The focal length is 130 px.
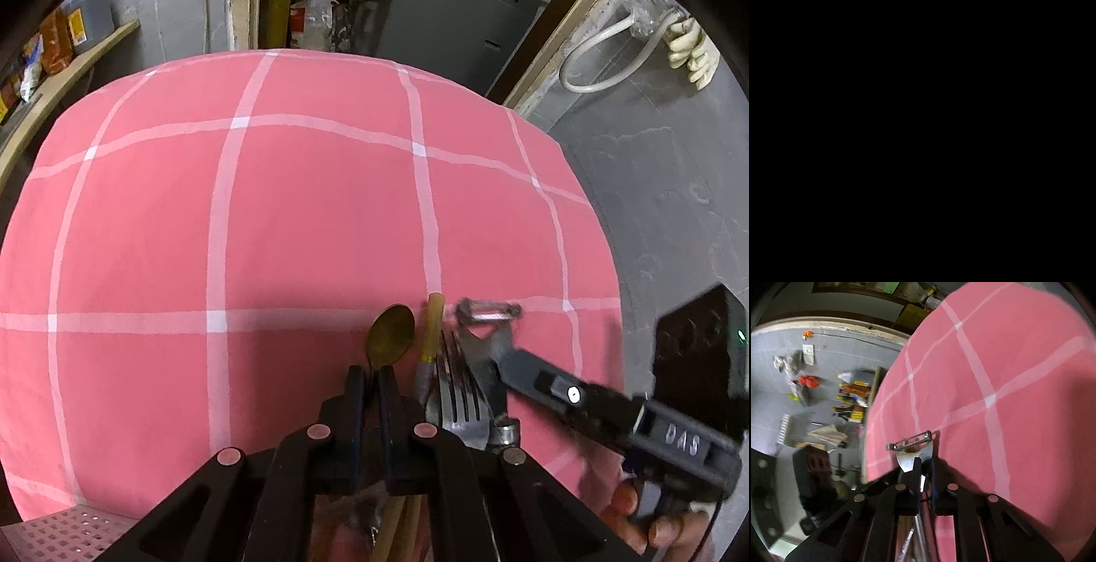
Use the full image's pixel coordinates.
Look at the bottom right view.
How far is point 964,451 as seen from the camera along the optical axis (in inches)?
3.25

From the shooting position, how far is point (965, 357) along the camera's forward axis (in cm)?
8.8

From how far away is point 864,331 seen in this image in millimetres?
482

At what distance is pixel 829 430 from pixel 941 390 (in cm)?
105.5

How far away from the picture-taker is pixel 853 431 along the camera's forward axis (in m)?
1.005

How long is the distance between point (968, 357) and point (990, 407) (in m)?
0.045

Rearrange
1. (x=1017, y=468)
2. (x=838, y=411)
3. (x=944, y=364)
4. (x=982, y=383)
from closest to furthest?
(x=1017, y=468) → (x=982, y=383) → (x=944, y=364) → (x=838, y=411)

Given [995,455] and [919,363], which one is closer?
[995,455]

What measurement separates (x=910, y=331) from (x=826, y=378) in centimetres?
66.8

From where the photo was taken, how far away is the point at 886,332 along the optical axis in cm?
53.5

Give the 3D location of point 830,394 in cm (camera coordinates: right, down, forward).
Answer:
(-78.3, -27.7, 89.6)

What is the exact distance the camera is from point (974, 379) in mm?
80

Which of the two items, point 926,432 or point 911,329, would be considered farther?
point 911,329

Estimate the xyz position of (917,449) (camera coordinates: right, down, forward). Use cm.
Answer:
(-0.6, 2.3, 13.3)

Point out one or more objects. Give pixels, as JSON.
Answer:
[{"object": "steel peeler", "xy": [914, 449]}]

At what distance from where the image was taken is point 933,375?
0.125 m

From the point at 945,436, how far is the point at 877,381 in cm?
71.3

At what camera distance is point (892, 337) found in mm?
549
